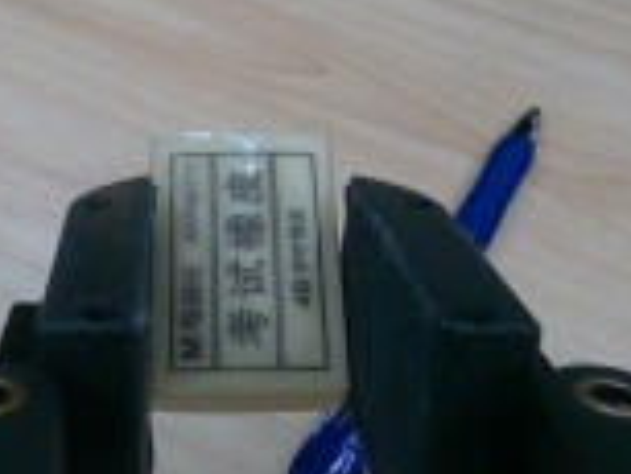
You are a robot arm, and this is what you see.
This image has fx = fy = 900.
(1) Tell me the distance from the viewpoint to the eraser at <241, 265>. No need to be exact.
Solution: The distance from the camera to the eraser at <241, 265> is 4 in.
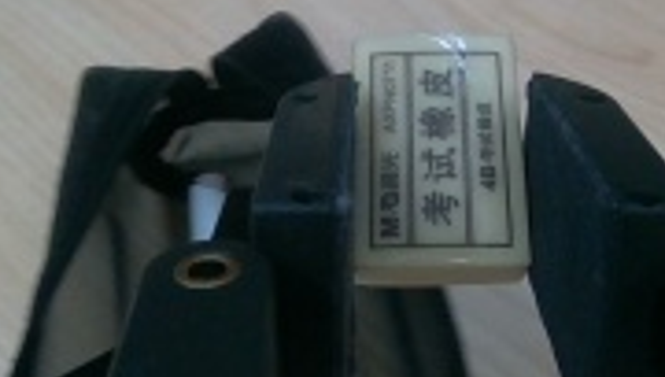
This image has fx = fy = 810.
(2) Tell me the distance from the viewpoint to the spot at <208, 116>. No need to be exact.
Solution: The distance from the camera to the spot at <208, 116> is 10 in.
